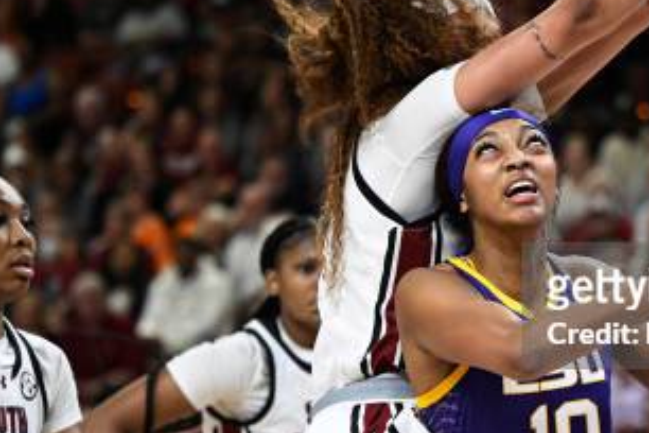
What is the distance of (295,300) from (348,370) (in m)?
2.09

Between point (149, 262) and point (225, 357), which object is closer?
point (225, 357)

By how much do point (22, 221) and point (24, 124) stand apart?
1242 centimetres

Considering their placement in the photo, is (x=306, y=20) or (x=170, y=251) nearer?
(x=306, y=20)

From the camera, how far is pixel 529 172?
4859mm

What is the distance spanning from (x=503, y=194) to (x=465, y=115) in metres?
0.19

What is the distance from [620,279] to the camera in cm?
471

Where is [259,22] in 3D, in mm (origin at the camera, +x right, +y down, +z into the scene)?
(-496, -1488, 18295)

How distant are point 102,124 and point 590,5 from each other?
45.6 feet

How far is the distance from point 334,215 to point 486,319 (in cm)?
63

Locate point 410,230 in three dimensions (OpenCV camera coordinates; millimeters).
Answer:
(182, 29, 5061)

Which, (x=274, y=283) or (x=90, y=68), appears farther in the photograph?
(x=90, y=68)

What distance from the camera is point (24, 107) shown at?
19.3m

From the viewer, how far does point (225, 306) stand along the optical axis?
1446 centimetres

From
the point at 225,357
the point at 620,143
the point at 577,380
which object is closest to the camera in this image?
the point at 577,380

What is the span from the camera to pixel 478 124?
4899mm

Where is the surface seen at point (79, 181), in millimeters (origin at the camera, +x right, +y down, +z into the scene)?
(-1834, -263, 17946)

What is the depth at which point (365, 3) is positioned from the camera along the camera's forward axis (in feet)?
17.1

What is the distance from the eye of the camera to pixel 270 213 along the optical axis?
50.3 ft

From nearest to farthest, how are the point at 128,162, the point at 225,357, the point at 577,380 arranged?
1. the point at 577,380
2. the point at 225,357
3. the point at 128,162

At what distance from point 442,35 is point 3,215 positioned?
1.68 metres

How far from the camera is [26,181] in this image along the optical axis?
58.7 ft

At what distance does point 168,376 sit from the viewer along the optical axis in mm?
7071
